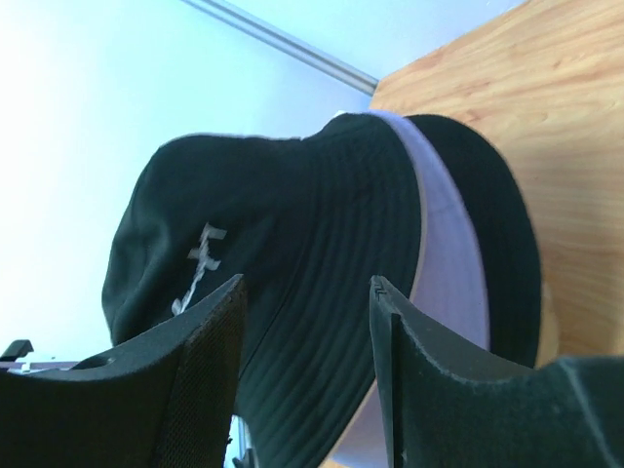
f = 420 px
Prompt: The point at (61, 97) nearer to the lens than the point at (520, 173)? (yes/no)
Response: No.

Prompt: how far away is the point at (114, 398) from the camera in this shot
Report lengths in inches.
Response: About 2.2 inches.

Prompt: distance camera the point at (141, 126)
Report lengths in inches.
Response: About 33.5 inches.

